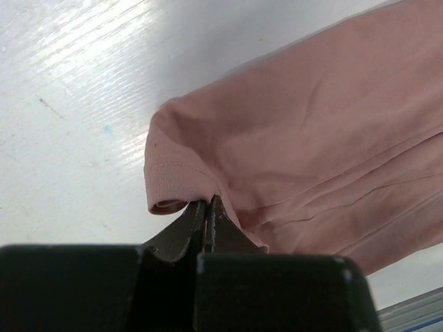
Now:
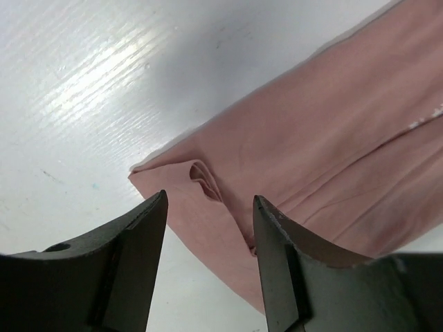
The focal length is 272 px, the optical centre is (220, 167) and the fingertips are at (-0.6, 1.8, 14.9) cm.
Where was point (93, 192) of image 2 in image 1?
[104, 137]
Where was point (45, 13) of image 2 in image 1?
out of view
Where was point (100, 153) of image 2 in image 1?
[121, 83]
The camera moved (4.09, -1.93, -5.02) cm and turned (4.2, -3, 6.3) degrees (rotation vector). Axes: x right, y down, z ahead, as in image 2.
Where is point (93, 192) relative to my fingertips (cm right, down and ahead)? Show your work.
In image 1: (104, 137)
Lens distortion: small
Corrected for the turn = (104, 137) rotated by (-4.2, 3, -6.3) degrees = (119, 169)
Parallax in x = 119 - 93 = 26 px
Pixels from centre = 119 - 220 = -101 px
Depth = (focal length * move right - pixels from centre * move ahead) / parallax = (272 * 4.09 - (-101) * (-5.02)) / 26 = (1112.48 - 507.02) / 26 = 605.46 / 26 = 23.3 cm
Right of the camera = (x - centre x) * depth / focal length = (93 - 220) * 23.3 / 272 = -10.9 cm
Down from the camera = (y - centre y) * depth / focal length = (192 - 167) * 23.3 / 272 = 2.1 cm
From the fingertips = (right, down, depth) - fingertips = (-10.9, 2.1, 23.3) - (-0.6, 1.8, 14.9) = (-10.3, 0.3, 8.4) cm
Between the fingers? no
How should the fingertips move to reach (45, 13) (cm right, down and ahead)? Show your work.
In image 1: out of view, so can't triangulate
Depth: about 16.3 cm
Right of the camera: about -10.7 cm
Down from the camera: about -9.4 cm
From the fingertips = (right, down, depth) - fingertips = (-10.7, -9.4, 16.3) - (-0.6, 1.8, 14.9) = (-10.1, -11.2, 1.4) cm
Between the fingers? no
